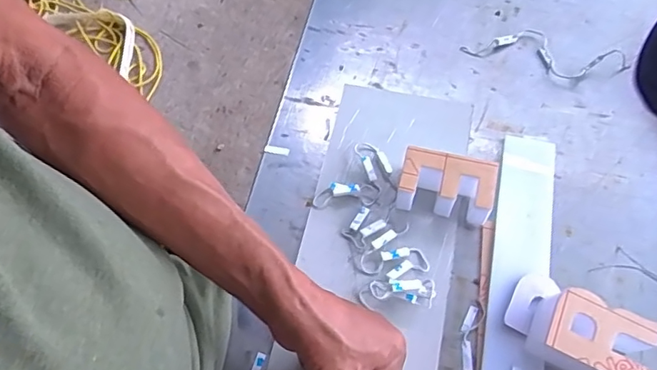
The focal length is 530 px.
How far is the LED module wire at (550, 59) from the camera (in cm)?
59.0
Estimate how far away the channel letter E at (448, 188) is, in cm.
49.4
